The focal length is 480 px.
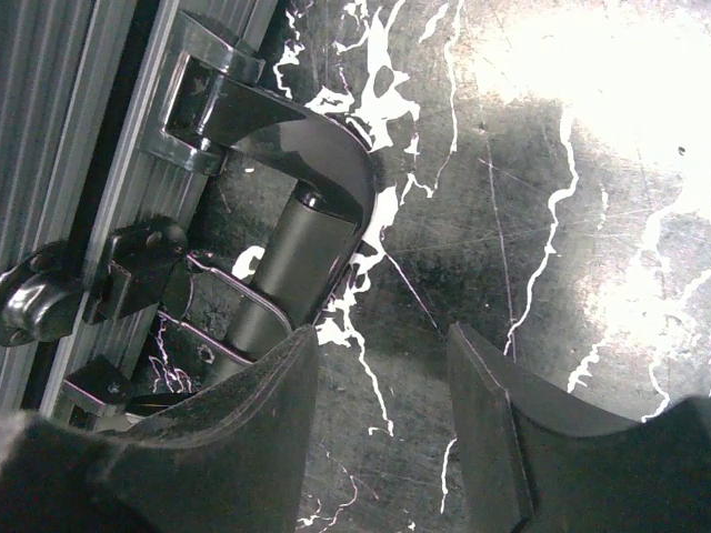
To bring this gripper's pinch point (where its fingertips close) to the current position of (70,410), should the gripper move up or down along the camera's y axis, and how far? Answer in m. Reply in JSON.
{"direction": "down", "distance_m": 0.028}

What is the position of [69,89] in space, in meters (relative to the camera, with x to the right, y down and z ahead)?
(-0.059, -0.036, 0.103)

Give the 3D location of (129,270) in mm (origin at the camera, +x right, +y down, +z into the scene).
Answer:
(-64, 1, 142)

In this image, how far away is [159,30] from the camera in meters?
0.116

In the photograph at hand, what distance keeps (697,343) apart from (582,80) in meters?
0.089

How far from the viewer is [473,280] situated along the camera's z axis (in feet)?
0.530

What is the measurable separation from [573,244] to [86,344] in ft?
0.526

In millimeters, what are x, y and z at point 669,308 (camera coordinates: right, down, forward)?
(98, 13, 143)

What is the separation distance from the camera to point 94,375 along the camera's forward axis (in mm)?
169

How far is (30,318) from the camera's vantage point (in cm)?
12.7

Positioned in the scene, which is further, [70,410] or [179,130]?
[70,410]

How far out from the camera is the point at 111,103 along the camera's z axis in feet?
0.388

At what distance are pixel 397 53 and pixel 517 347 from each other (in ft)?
0.342

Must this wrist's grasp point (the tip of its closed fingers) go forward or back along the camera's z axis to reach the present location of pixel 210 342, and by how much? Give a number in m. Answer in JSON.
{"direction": "forward", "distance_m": 0.019}

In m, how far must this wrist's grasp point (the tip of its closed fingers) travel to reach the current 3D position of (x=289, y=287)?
0.035

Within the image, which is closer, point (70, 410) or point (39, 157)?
point (39, 157)

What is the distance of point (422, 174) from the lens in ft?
0.518

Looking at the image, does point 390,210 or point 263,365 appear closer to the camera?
point 263,365

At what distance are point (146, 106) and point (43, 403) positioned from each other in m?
0.108

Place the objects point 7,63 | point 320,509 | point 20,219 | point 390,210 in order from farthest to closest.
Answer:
point 320,509 → point 390,210 → point 20,219 → point 7,63

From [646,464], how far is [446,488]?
16.3cm

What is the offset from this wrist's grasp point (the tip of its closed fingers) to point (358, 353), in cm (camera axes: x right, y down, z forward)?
(-0.8, 1.3, 3.5)

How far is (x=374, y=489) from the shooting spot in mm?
199

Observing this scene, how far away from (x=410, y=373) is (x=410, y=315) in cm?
2.3

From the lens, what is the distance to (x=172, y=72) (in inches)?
4.76

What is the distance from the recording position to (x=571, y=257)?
14.9 centimetres

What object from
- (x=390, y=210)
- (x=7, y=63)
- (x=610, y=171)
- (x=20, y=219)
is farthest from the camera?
(x=390, y=210)
